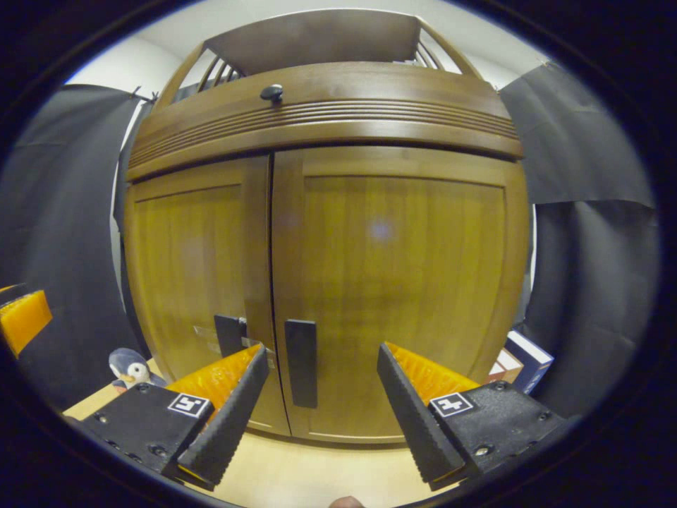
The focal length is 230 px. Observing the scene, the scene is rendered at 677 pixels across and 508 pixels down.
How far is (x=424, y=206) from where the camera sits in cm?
20.1

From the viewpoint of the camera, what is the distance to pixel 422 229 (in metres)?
0.204

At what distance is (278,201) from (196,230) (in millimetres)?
116

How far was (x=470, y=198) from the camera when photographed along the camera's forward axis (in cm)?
19.2

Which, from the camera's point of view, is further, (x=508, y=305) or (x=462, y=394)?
(x=508, y=305)

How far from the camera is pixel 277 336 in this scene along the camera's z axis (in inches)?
9.43

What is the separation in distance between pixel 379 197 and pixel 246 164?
15.0 cm

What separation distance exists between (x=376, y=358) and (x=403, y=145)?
259 millimetres

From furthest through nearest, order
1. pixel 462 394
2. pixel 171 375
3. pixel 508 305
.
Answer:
pixel 171 375 → pixel 508 305 → pixel 462 394

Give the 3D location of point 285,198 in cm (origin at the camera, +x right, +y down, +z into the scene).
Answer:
(-5.3, -6.4, 21.9)

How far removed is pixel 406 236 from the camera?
0.681 ft

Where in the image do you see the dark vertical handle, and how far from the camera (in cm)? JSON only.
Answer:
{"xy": [300, 363], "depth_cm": 21.6}

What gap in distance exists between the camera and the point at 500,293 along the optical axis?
0.197 m

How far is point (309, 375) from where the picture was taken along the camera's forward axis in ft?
0.710

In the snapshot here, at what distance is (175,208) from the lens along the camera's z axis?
23.7 cm

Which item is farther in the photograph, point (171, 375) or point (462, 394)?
point (171, 375)

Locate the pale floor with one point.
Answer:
[306,480]

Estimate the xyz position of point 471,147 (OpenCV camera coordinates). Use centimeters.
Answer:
(14.1, -12.6, 18.2)

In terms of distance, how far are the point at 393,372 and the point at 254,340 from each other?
195 mm
